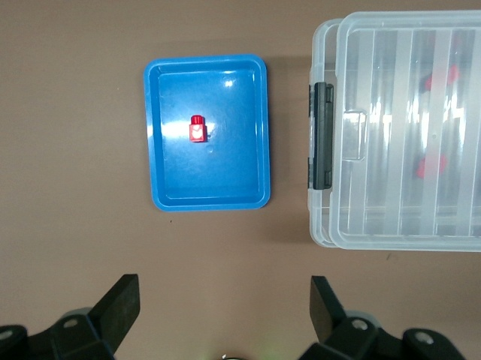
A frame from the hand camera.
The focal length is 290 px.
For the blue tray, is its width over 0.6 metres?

no

